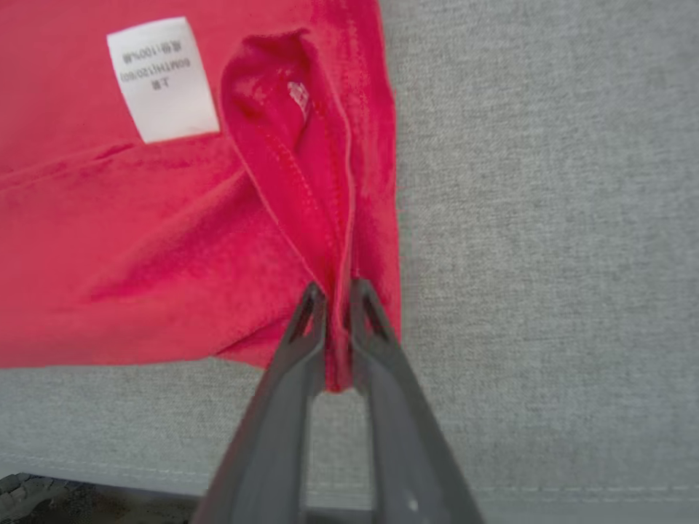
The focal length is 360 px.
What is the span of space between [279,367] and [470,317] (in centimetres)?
7.0

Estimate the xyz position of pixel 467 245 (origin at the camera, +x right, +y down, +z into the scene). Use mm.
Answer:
(37, -5, 117)

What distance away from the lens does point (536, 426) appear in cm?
11.9

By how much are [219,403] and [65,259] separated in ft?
0.284

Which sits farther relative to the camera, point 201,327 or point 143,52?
point 201,327

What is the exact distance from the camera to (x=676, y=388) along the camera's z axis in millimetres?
113

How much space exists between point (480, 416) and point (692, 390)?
0.063 metres

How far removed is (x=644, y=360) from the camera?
0.113 metres

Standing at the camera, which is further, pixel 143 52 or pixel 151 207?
pixel 151 207

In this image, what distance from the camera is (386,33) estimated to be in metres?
0.126

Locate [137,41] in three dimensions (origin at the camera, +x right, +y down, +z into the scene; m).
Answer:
(-0.064, -0.067, 0.102)

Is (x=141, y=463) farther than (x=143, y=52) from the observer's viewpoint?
Yes

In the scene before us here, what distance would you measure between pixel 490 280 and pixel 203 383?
11.1 centimetres

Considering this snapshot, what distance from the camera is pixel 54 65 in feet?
0.464

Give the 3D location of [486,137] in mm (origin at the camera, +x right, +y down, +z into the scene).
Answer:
(44, -40, 118)

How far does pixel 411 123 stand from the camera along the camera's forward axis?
122 millimetres

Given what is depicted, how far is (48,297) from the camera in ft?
0.455

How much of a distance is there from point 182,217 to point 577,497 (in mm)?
162

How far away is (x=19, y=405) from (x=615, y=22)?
0.917 feet

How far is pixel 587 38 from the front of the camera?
0.383ft

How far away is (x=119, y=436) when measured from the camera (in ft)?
0.471
